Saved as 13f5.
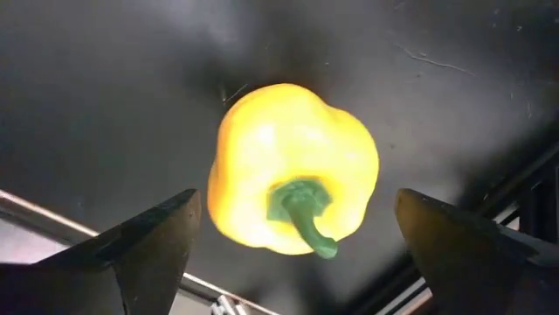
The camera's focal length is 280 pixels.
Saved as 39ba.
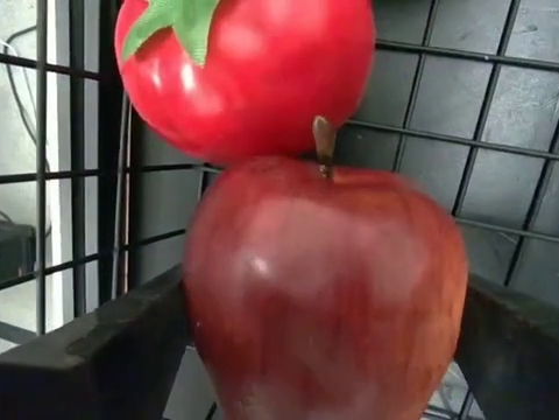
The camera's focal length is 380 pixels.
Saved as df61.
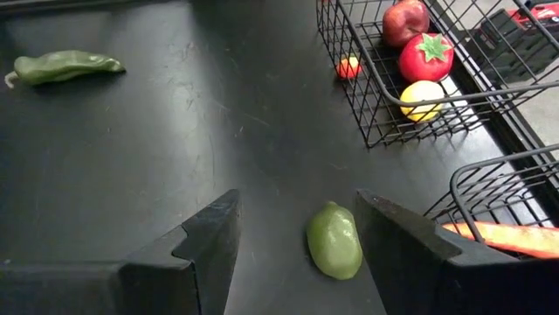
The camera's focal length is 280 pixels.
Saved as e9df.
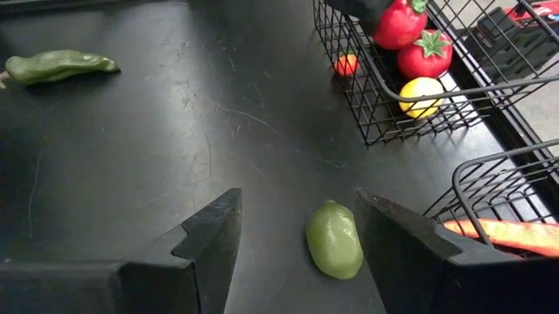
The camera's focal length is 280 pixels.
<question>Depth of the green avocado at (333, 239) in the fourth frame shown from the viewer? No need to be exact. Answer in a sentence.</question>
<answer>The range from the camera to the green avocado at (333, 239) in the fourth frame shown is 27 cm.</answer>
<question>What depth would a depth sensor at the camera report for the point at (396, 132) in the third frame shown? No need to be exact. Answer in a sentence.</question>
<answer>The distance from the camera to the point at (396, 132) in the third frame shown is 39 cm.</answer>
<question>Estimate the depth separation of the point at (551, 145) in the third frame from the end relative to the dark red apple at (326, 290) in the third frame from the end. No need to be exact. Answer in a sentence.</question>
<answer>Subtracting the depth of the dark red apple at (326, 290) in the third frame from the end from that of the point at (551, 145) in the third frame from the end gives 6 cm.</answer>
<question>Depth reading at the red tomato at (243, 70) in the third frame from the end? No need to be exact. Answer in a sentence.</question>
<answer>Looking through the camera, the red tomato at (243, 70) in the third frame from the end is about 8 cm away.</answer>
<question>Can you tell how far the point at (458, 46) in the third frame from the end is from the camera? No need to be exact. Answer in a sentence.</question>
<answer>From where the picture was taken, the point at (458, 46) in the third frame from the end is about 13 cm away.</answer>
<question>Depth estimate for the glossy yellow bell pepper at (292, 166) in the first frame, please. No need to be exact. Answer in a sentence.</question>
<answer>The glossy yellow bell pepper at (292, 166) in the first frame has a depth from the camera of 11 cm.</answer>
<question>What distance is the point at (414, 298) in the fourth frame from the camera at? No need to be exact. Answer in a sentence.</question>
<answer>The range from the camera to the point at (414, 298) in the fourth frame is 7 cm.</answer>
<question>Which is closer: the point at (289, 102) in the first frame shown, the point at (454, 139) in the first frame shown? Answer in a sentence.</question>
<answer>Between the point at (289, 102) in the first frame shown and the point at (454, 139) in the first frame shown, the one more in the foreground is the point at (289, 102) in the first frame shown.</answer>
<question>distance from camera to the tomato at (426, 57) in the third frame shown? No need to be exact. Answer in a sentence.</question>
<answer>Measured from the camera, the tomato at (426, 57) in the third frame shown is 38 cm away.</answer>
